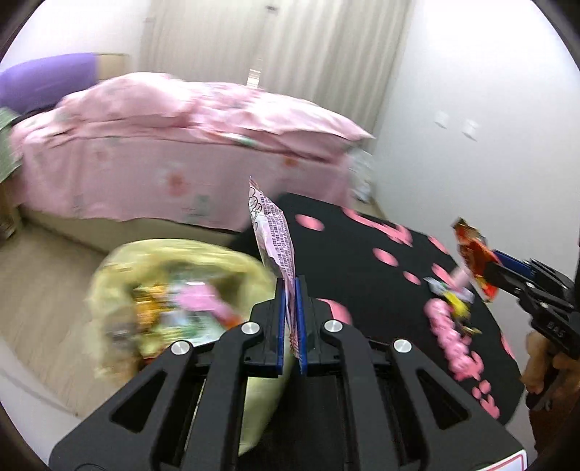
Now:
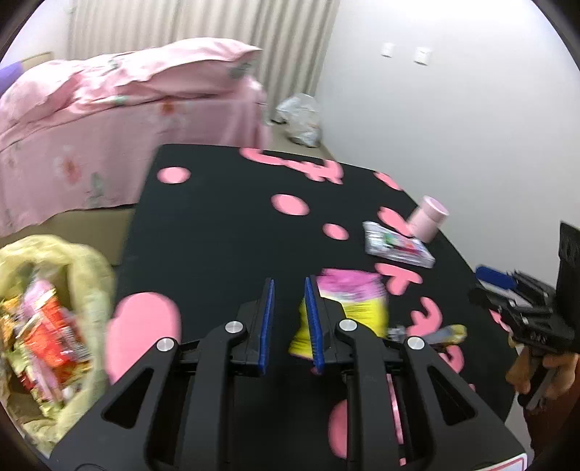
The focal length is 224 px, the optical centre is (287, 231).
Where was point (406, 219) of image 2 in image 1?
[450, 274]
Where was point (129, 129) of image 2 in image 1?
[250, 169]
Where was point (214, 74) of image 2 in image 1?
[332, 145]
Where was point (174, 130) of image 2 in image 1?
[291, 181]
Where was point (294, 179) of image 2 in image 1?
[381, 237]
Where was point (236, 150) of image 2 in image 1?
[340, 209]
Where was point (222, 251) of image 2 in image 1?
[357, 280]
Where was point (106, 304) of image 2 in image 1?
hidden
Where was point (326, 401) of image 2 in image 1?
hidden
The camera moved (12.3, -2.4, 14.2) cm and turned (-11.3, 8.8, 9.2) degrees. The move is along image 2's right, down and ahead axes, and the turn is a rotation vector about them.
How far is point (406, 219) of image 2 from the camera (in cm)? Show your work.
Same point in image 1: (450, 274)
Lens distortion: too large to triangulate
Depth by eye ≈ 37.8 cm
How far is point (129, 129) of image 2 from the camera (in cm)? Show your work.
Same point in image 1: (250, 169)
Lens distortion: too large to triangulate
Depth by eye ≈ 34.2 cm
